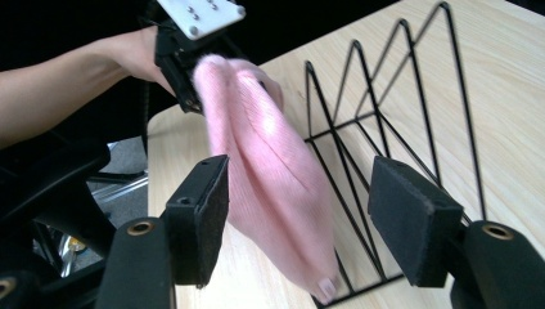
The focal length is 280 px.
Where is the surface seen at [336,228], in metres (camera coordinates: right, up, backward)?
(0.067, -0.075, -0.287)

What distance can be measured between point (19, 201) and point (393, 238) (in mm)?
507

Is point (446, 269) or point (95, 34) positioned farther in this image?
point (95, 34)

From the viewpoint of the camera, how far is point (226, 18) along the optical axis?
259 millimetres

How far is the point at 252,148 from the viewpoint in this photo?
0.166 m

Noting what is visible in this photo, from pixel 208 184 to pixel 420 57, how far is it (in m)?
0.406

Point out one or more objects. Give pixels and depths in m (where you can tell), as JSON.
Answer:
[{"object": "cloth", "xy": [270, 161], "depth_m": 0.163}, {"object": "rack", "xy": [386, 129]}]

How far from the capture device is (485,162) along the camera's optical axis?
27.7 cm

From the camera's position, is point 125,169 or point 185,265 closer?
point 185,265

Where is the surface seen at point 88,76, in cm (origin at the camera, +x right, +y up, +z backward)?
(-23.9, 10.3, -36.1)

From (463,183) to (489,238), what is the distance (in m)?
0.251

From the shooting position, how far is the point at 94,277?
0.213 feet

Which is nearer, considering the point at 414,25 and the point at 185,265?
the point at 185,265

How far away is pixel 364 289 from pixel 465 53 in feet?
1.086

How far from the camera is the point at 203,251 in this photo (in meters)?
0.075

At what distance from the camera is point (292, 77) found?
45.3cm

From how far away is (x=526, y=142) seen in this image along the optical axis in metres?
0.276

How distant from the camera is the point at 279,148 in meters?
0.163
